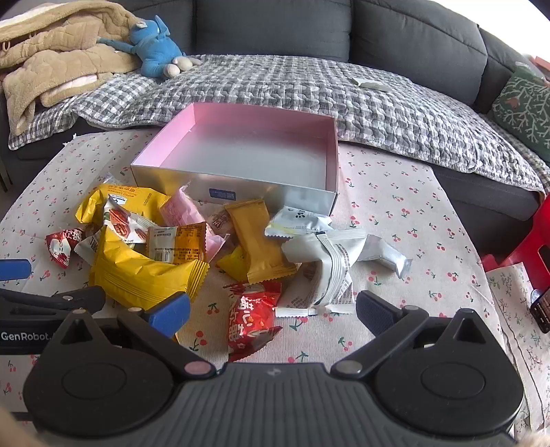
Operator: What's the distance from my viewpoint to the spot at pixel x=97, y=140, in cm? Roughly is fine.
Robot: 42 cm.
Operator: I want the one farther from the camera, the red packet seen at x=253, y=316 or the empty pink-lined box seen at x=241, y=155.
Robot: The empty pink-lined box.
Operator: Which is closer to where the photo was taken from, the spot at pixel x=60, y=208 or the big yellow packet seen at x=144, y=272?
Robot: The big yellow packet seen at x=144, y=272.
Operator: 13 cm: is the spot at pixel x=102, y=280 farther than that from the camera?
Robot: Yes.
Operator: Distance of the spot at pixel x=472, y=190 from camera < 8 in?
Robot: No.
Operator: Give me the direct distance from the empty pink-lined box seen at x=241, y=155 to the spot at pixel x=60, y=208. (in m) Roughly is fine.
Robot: 0.30 m.
